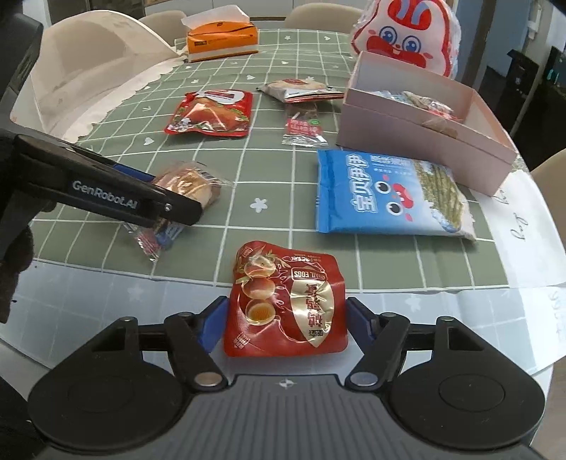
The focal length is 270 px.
I'd like to know which is nearer the camera: the rabbit-faced bag or the red quail egg pouch.
red quail egg pouch
Estimate the camera's range to the red chicken packet at x=212, y=113. In centimetres, please. No need to be exact. Digits only.
28
Teleop here, how wide is the red quail egg pouch so I can set the jaws (centimetres)? No need to be exact. Digits only.
6
The pale rice cracker packet at x=301, y=88 or the blue seaweed packet at x=385, y=195: which one is nearer the camera?
blue seaweed packet
depth of the orange tissue pack
In centimetres, please. No need to be exact. Digits only.
43
